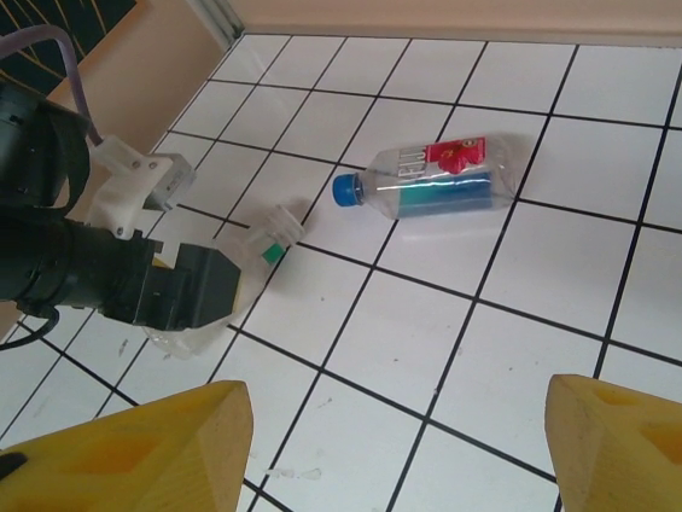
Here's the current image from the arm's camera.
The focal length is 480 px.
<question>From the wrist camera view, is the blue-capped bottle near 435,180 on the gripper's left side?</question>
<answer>no</answer>
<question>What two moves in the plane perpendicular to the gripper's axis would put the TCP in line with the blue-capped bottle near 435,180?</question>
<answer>38mm right and 72mm down</answer>
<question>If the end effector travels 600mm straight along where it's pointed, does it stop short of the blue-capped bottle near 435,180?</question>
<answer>no</answer>
